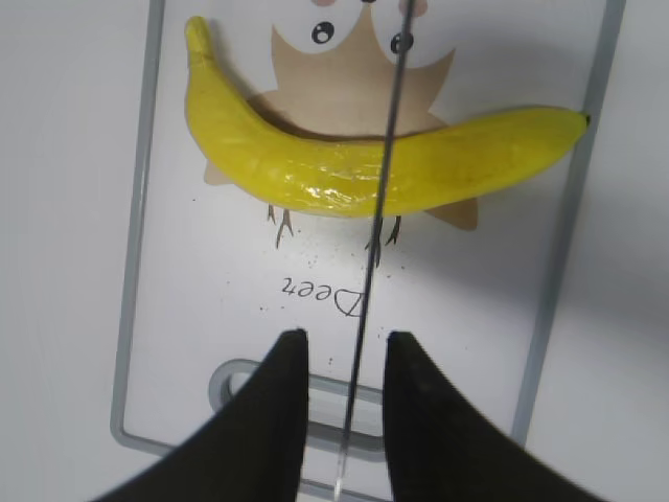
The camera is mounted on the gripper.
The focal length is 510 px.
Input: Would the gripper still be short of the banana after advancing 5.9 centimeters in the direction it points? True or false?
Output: true
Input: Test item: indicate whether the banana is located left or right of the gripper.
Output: right
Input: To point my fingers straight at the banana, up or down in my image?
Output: up
